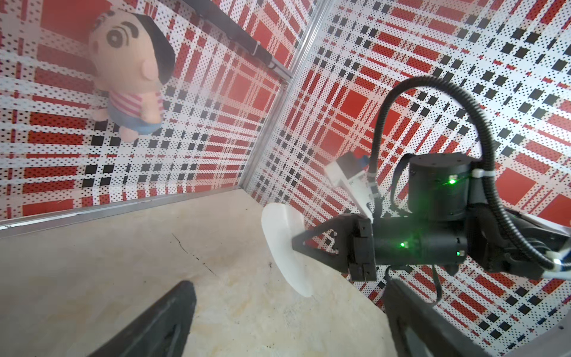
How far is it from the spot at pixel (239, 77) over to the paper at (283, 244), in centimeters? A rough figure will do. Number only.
51

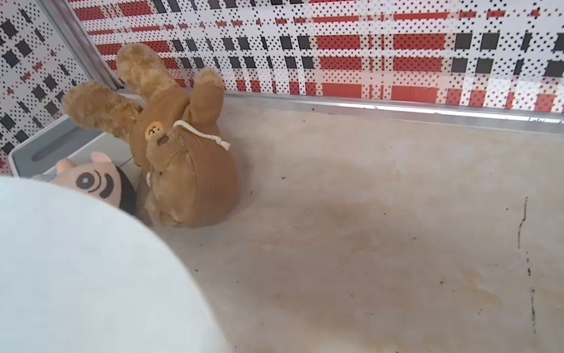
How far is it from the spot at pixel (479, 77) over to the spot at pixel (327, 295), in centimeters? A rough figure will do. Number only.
37

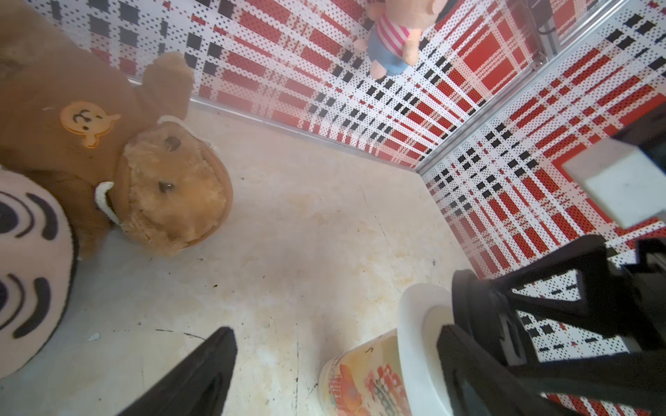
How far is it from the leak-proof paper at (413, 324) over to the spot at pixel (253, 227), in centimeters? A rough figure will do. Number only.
25

